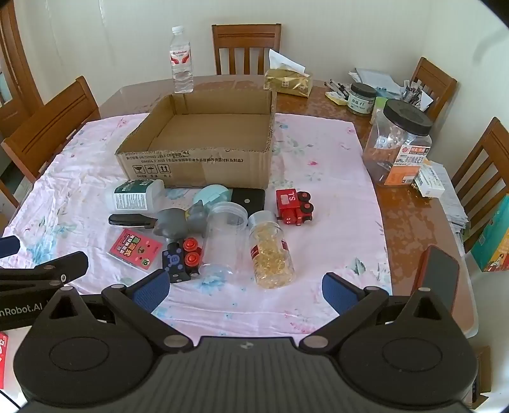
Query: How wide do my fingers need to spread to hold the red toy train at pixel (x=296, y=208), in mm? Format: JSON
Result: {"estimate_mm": 50}
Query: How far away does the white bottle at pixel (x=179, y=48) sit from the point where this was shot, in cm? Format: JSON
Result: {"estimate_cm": 51.3}
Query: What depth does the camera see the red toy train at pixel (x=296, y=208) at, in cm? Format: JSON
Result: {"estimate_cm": 32.2}
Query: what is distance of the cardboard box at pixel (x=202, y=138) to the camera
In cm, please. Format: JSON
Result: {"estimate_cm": 45.1}
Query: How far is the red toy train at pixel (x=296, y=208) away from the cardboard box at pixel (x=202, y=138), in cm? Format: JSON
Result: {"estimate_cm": 25.0}
